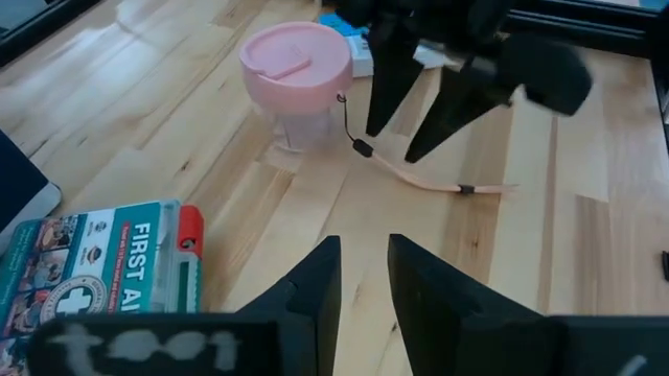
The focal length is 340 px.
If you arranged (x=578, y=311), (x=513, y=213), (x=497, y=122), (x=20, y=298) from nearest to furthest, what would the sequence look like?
(x=20, y=298)
(x=578, y=311)
(x=513, y=213)
(x=497, y=122)

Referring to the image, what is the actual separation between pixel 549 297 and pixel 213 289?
0.252 m

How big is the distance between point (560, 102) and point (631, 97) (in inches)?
10.71

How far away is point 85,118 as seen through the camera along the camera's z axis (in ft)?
1.175

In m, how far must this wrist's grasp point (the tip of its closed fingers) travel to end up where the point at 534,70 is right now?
0.158

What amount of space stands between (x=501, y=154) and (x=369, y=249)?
166 millimetres

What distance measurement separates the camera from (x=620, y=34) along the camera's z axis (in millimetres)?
412

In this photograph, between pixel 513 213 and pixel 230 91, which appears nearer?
pixel 513 213

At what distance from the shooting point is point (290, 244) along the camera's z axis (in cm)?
27.6

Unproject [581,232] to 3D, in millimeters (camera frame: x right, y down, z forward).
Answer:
(204, 34, 280)

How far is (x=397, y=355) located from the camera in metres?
0.229

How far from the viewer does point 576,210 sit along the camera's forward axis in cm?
29.2

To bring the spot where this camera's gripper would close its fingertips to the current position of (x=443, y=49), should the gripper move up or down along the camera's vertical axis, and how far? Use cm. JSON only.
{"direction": "up", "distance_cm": 12.2}

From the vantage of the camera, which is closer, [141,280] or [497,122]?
[141,280]

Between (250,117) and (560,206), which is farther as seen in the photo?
(250,117)

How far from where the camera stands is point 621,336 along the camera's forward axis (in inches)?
1.41

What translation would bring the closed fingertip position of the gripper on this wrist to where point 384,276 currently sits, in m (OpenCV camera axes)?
(0.026, 0.046, 0.151)

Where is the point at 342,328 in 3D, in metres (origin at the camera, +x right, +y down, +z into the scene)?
(0.004, 0.097, 0.239)

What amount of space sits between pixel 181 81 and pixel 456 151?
31.6 centimetres

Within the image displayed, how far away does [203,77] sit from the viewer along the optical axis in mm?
396

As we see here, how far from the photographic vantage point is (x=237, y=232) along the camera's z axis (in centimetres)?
28.2

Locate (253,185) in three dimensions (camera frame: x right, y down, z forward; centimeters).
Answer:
(-7.6, -0.6, 30.8)

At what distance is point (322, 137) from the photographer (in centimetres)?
33.0

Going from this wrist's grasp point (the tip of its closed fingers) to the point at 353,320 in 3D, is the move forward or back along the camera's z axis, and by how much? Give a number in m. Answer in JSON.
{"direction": "forward", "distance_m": 0.133}

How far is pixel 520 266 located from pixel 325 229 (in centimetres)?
15.7

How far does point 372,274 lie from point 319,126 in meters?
0.137

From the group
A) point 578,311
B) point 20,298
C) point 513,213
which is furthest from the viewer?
point 513,213
